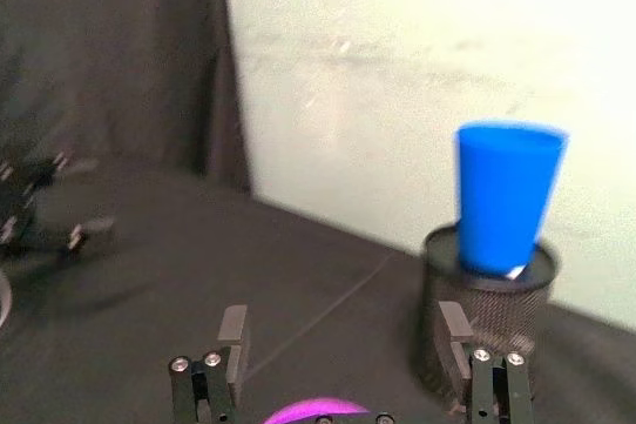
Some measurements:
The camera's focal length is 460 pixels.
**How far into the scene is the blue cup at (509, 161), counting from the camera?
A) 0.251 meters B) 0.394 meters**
A

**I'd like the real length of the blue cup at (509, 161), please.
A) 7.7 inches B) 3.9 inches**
B

